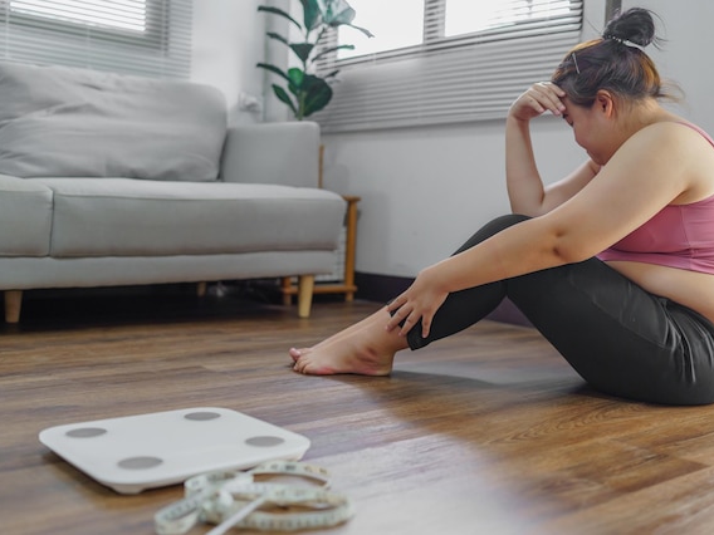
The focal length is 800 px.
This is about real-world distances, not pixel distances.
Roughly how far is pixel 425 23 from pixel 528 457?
2543mm

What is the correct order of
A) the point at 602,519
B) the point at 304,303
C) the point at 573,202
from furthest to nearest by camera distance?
the point at 304,303 > the point at 573,202 > the point at 602,519

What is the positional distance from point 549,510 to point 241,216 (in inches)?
71.4

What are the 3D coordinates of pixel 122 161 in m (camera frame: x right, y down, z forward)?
(-0.90, -0.41, 3.08)

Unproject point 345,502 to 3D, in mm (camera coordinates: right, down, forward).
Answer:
(-15, 295, 1005)

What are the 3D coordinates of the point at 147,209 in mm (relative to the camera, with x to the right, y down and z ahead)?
(-648, -181, 2494)

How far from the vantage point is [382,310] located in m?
1.84

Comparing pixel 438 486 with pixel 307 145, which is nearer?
pixel 438 486

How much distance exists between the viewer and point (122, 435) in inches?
49.7

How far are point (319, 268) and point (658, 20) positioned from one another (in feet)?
4.66

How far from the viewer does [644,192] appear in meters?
1.47

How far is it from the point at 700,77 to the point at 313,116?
1993mm

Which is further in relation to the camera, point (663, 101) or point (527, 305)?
point (663, 101)

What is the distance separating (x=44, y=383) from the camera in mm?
1722

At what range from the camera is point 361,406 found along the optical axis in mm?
1617

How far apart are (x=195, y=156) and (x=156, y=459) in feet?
7.51

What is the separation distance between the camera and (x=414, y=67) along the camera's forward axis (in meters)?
3.46

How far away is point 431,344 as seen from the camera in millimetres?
2433

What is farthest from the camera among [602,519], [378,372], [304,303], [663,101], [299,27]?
[299,27]

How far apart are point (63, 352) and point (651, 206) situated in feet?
4.88

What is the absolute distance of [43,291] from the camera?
10.7 feet

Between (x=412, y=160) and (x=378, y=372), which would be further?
(x=412, y=160)

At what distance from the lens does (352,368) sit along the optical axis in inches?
74.8
